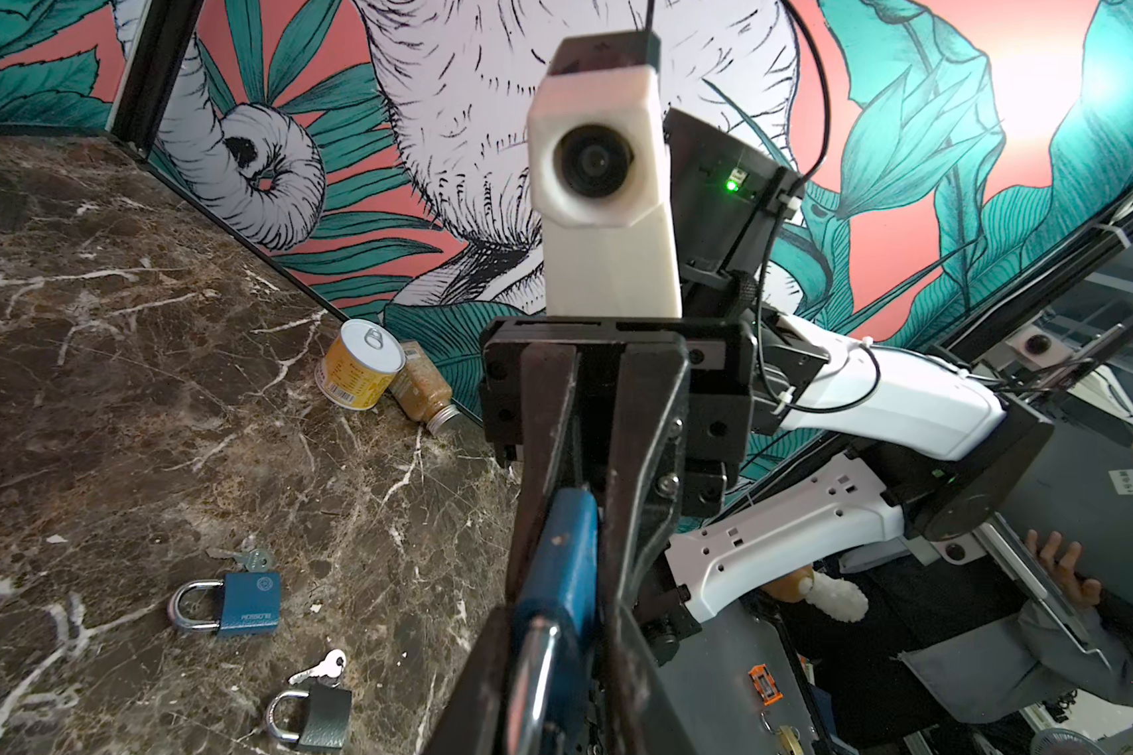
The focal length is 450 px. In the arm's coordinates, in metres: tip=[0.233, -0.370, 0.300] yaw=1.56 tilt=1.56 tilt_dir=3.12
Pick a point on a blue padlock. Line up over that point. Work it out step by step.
Blue padlock: pixel (562, 562)
Where the gripper would land: (550, 631)
Offset right in the picture ≈ -0.007 m (measured in the arm's xy plane; from this camera angle, the point appears right of the landing spot)
Offset up in the picture ≈ 0.004 m
Picture right, in the arm's axes = (cos(yaw), sin(yaw)) = (cos(1.56), sin(1.56)) = (0.011, 1.000)
Picture up, in the arm's axes = (-sin(yaw), cos(yaw)) = (-1.000, 0.011)
Move = offset right × picture right + offset up × picture up = -0.007 × (0.011, 1.000) + 0.004 × (-1.000, 0.011) = (-0.004, -0.007) m
Goal = tip + move = (0.233, -0.370) + (-0.004, -0.007) = (0.229, -0.377) m
Length of the move = √((-0.004)² + (-0.007)²) = 0.008 m
Lined up before the move (within 0.02 m)? 0.008 < 0.02, so yes
